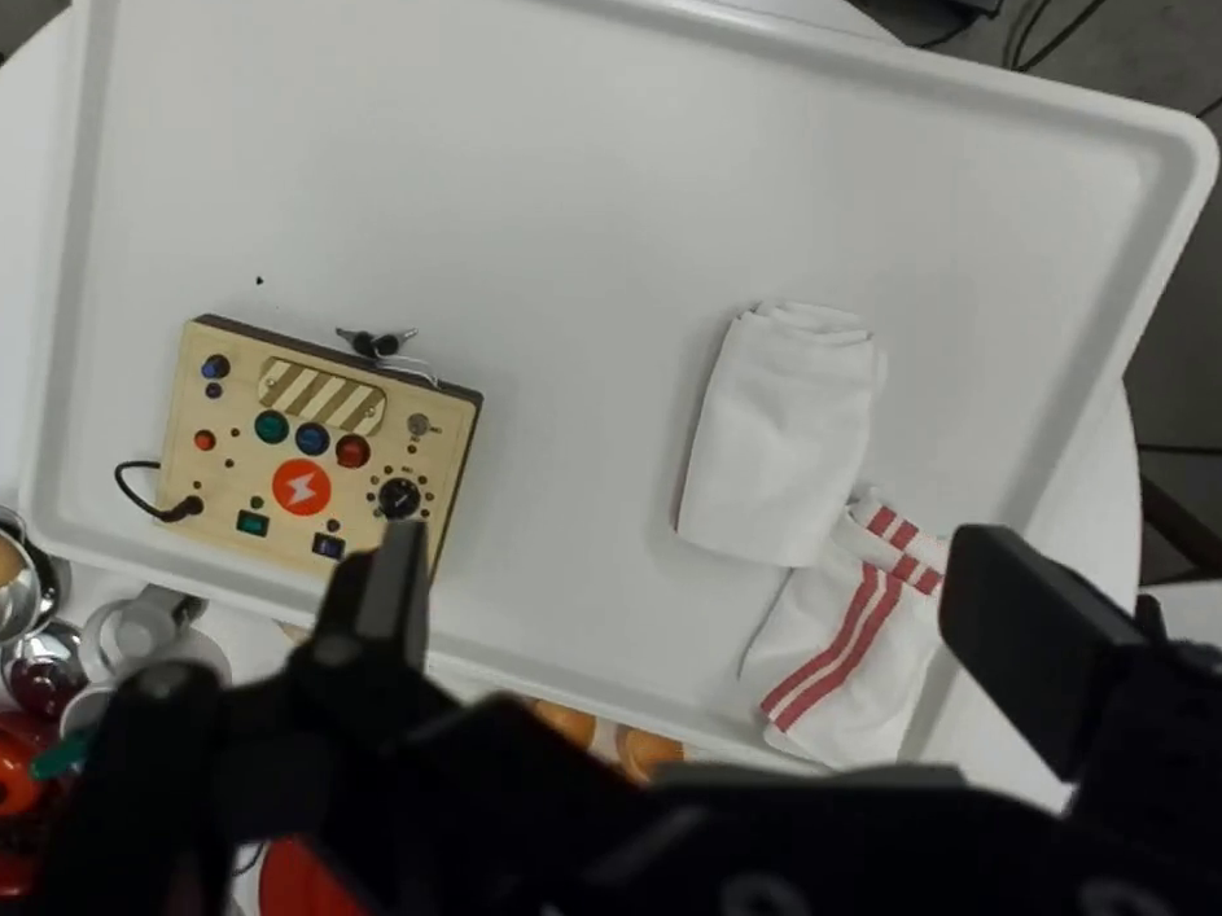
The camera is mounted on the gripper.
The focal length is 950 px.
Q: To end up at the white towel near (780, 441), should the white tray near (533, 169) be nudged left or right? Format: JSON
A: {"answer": "right"}
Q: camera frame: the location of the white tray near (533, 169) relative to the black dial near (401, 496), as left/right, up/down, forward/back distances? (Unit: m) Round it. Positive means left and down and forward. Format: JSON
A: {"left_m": -0.08, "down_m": -0.20, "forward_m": -0.04}
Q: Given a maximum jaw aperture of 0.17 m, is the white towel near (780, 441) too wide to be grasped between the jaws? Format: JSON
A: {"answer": false}
